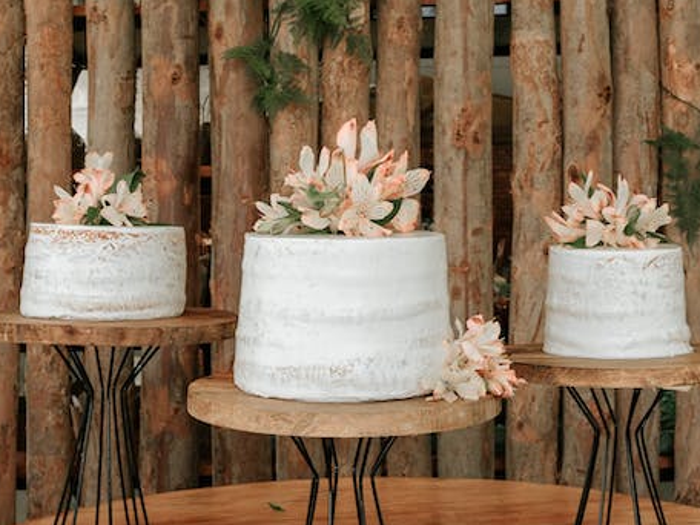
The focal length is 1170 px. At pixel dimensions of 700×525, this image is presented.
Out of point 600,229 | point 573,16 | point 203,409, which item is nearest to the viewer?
point 203,409

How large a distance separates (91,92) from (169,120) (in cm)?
24

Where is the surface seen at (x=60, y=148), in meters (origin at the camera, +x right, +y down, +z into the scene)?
(-0.82, -0.32, 3.31)

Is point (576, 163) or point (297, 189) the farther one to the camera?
point (576, 163)

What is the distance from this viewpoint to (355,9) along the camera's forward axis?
3197 mm

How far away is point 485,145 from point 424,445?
2.85 ft

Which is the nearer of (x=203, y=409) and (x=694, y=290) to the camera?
(x=203, y=409)

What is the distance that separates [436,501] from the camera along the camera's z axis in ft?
8.55

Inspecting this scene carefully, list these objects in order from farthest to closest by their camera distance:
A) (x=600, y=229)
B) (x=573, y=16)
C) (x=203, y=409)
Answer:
(x=573, y=16) > (x=600, y=229) > (x=203, y=409)

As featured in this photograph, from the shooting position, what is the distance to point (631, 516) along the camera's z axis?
2.46 meters

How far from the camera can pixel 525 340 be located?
10.7 feet

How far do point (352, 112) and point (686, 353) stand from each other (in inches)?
57.7

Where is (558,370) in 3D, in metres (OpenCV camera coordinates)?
(0.34, 0.17, 1.91)

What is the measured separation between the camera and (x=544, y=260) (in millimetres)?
3215

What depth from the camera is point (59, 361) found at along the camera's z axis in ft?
11.0

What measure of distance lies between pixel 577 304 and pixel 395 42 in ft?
4.71

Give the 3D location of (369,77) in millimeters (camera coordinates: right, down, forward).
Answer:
(54, -518, 3256)

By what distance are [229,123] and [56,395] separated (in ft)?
2.97

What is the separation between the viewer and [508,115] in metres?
4.32

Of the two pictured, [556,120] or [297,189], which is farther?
[556,120]

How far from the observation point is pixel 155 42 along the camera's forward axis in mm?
3298

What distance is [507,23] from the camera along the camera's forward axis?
3640 millimetres

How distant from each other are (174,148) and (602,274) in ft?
5.43
